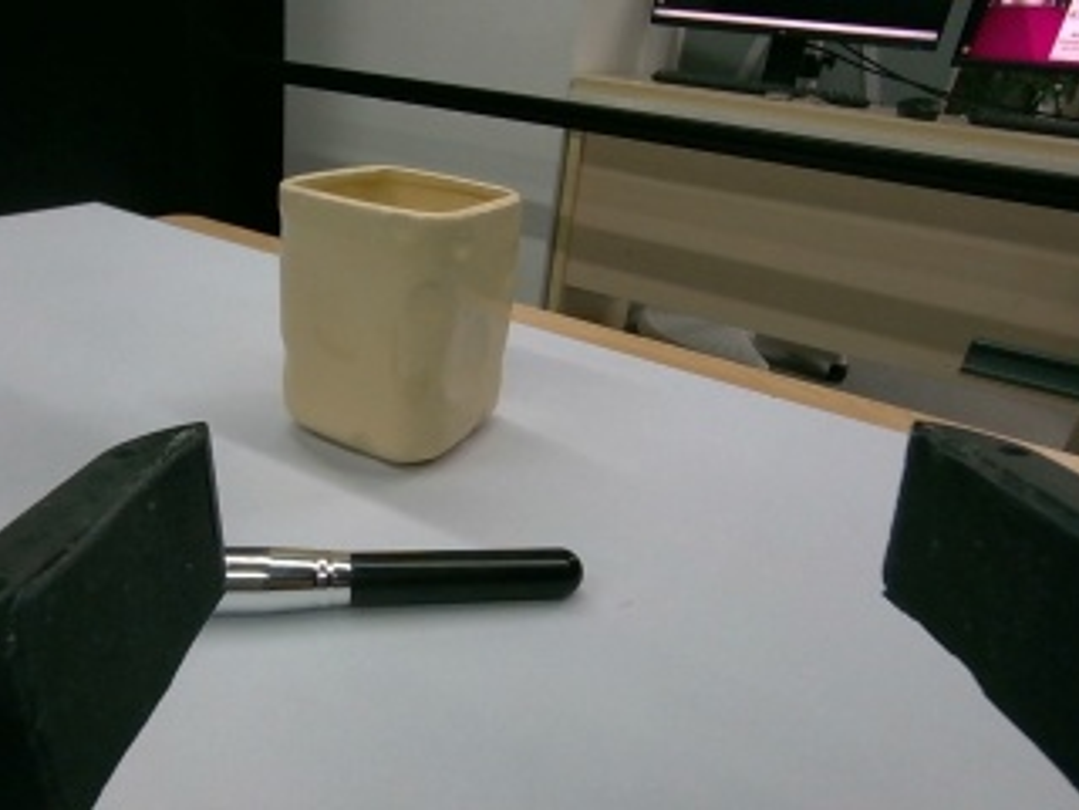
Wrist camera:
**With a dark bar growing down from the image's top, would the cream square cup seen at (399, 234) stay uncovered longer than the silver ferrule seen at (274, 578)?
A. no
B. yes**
A

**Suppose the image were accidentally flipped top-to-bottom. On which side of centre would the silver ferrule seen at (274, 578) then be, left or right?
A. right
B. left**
B

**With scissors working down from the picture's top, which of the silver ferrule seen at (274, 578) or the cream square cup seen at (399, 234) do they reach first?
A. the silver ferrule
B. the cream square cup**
B

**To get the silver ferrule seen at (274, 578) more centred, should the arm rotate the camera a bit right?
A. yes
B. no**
B

